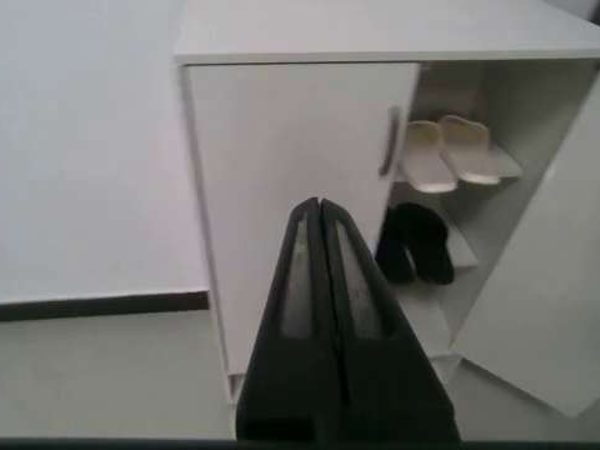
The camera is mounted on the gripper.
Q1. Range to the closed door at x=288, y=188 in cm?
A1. 54.2

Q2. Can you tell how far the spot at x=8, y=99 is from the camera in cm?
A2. 70.7

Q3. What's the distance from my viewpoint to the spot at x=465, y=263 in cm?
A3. 83.4

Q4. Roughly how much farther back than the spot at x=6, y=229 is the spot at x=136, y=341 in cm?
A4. 17.4

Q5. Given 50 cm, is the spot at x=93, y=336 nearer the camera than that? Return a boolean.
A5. False

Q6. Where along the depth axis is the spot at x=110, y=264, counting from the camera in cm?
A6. 99.3

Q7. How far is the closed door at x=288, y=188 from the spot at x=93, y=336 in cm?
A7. 81.8

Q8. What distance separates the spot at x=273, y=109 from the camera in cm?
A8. 46.4

